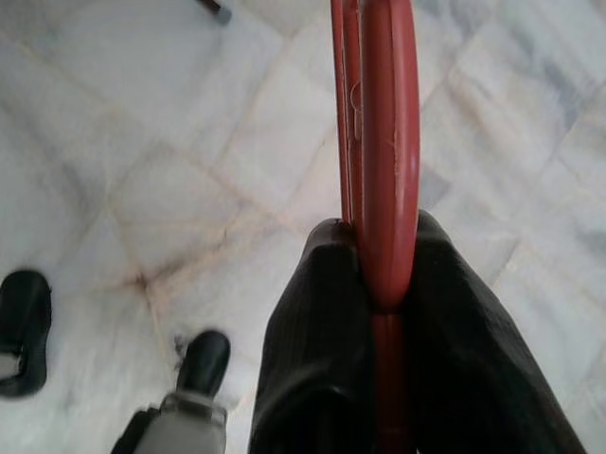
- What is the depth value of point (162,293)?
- Its depth is about 63.5 cm.
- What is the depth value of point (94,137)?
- Its depth is about 63.4 cm.
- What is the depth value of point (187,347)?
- Its depth is about 63.3 cm.
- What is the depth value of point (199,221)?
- Its depth is about 65.4 cm.
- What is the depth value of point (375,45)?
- Its depth is about 6.2 cm.
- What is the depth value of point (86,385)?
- Its depth is about 60.4 cm.
